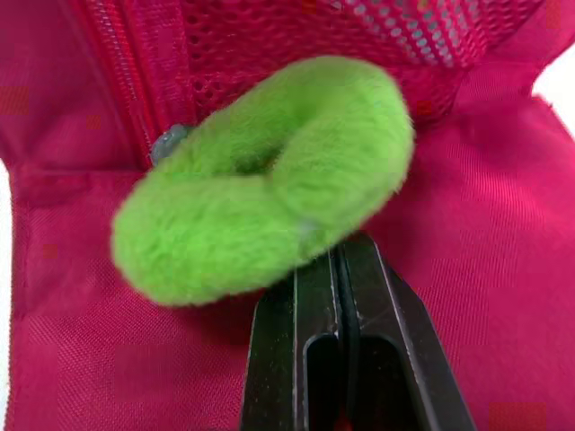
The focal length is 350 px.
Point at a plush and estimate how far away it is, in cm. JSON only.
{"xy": [284, 171], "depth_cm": 6.1}
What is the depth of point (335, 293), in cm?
6.2
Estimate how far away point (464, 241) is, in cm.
10.4
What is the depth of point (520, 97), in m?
0.153
